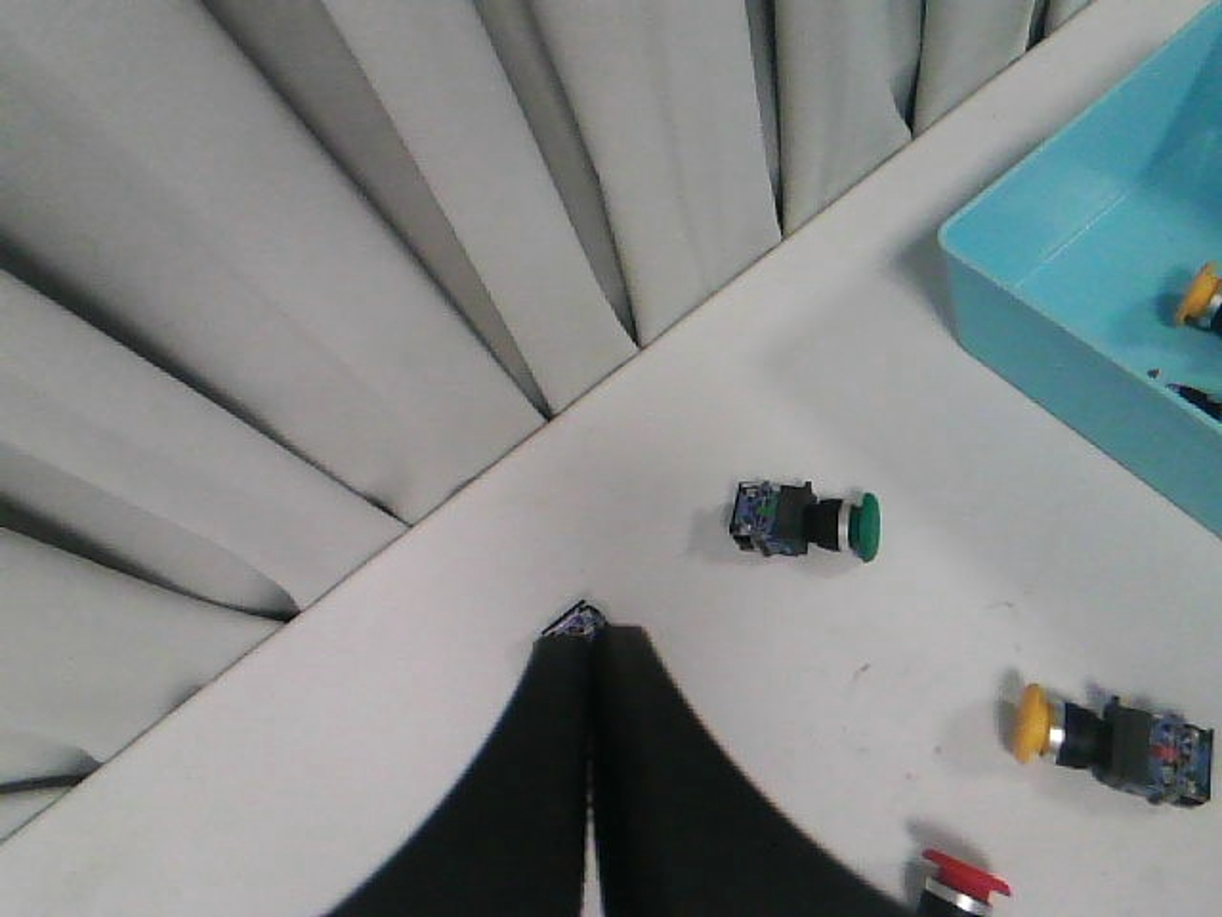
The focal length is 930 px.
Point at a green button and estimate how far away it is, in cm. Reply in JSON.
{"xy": [863, 516], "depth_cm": 50.6}
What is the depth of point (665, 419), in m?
0.606
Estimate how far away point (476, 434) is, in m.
0.580
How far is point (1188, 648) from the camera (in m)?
0.459
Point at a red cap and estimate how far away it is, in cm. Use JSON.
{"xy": [957, 874], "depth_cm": 41.6}
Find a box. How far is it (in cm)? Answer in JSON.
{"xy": [1075, 256], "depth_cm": 56.7}
